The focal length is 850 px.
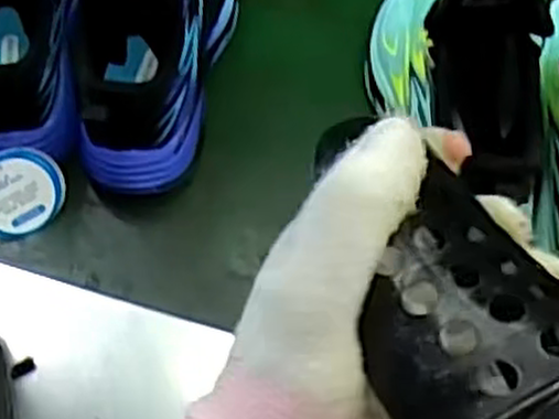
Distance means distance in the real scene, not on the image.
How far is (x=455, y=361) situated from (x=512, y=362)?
0.014m

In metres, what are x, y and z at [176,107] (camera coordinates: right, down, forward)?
(-0.059, -0.059, 0.488)

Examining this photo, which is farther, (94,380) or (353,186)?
(94,380)

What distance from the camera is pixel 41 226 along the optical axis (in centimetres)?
50.5

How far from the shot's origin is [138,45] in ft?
1.763

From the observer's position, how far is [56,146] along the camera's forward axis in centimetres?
50.5

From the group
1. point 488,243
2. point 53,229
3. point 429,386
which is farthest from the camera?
point 53,229

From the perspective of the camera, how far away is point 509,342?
21.9cm

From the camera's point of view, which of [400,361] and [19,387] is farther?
[19,387]

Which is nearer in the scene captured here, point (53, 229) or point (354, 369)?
point (354, 369)

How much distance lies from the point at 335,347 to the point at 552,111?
12.02 inches

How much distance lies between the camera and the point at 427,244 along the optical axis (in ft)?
0.786

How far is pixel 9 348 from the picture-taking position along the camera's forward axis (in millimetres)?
442

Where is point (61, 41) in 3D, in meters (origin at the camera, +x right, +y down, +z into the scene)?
(-0.131, -0.101, 0.506)

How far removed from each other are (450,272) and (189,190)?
1.038ft

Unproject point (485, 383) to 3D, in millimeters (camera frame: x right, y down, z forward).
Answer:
(51, 43, 213)

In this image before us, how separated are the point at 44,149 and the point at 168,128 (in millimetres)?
78

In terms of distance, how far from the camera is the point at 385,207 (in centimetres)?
23.0

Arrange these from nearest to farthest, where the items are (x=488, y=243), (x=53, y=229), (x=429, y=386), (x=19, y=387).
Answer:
(x=429, y=386), (x=488, y=243), (x=19, y=387), (x=53, y=229)

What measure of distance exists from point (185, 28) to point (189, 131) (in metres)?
0.060

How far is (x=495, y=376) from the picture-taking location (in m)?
0.213

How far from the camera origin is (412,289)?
23.0 cm
